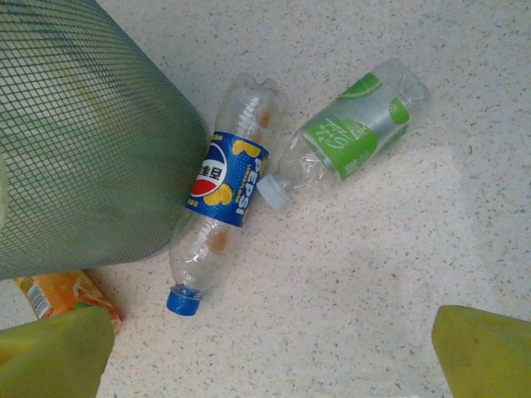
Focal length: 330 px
**Question:** Exchanging the green-labelled bottle at column 357, row 133 with the blue Pepsi cap at column 182, row 301, does the green-labelled bottle at column 357, row 133 travel toward the image's right or left side?
**Answer:** left

**Question:** If a horizontal line sweeps up the photo from its bottom edge, which would it touch first, the green-labelled bottle at column 357, row 133 or the blue Pepsi cap at column 182, row 301?
**Answer:** the blue Pepsi cap

**Question:** If you cut the photo vertically between the Pepsi bottle at column 224, row 191 and the green-labelled bottle at column 357, row 133, would the green-labelled bottle at column 357, row 133 be on the left-hand piece?
**Answer:** no

